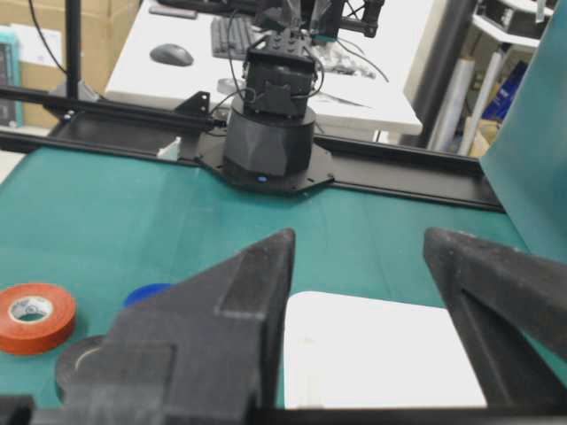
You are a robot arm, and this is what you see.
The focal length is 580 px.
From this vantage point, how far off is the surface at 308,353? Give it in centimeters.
54.0
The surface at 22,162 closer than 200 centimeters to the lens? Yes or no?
Yes.
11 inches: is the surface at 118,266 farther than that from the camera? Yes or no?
Yes.
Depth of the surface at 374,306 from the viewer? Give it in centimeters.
54.9
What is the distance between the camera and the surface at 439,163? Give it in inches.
40.0
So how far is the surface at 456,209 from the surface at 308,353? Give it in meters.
0.438
